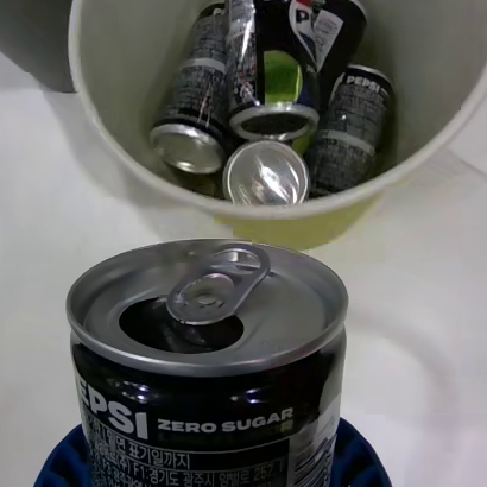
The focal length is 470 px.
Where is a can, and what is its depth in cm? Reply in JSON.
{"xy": [272, 55], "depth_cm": 26.5}
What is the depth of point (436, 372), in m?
0.39
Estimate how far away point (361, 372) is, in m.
0.40
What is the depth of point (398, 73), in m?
0.31
